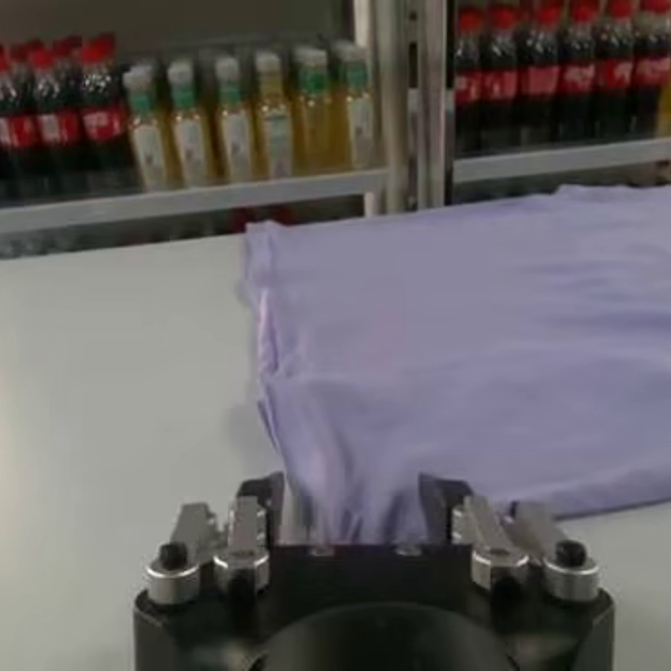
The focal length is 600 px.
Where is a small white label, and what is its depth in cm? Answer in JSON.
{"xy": [236, 124], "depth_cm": 101.0}
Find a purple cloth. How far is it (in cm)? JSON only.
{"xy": [597, 350], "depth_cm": 32.8}
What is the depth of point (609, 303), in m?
0.374
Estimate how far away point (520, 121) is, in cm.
108.8
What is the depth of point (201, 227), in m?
1.287
